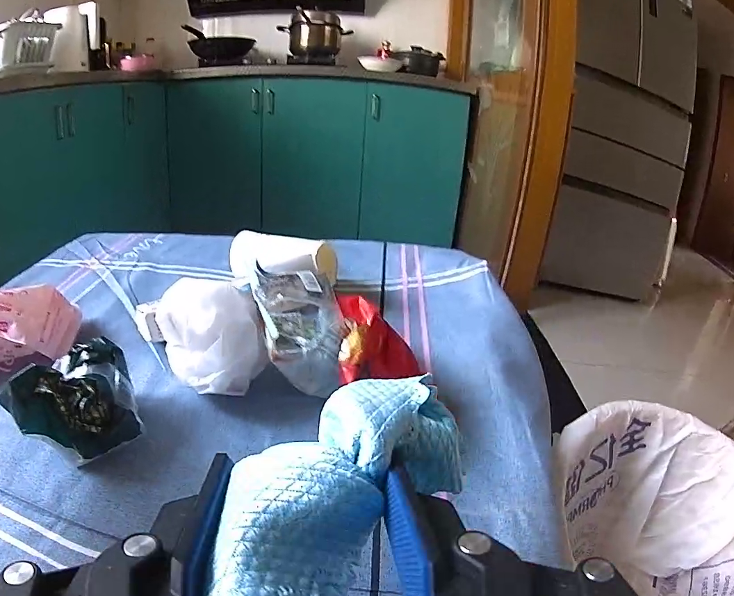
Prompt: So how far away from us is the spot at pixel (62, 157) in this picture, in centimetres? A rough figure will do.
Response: It's roughly 92 cm from the lens.

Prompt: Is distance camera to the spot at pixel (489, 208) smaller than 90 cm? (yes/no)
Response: No

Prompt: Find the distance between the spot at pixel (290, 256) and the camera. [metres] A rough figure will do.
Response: Around 0.34 m.

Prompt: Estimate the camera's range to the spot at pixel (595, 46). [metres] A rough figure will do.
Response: It's about 1.32 m away.

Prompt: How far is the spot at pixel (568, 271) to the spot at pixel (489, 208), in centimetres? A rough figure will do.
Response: Best guess: 56 cm.

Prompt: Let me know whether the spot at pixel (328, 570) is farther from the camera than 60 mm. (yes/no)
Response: Yes

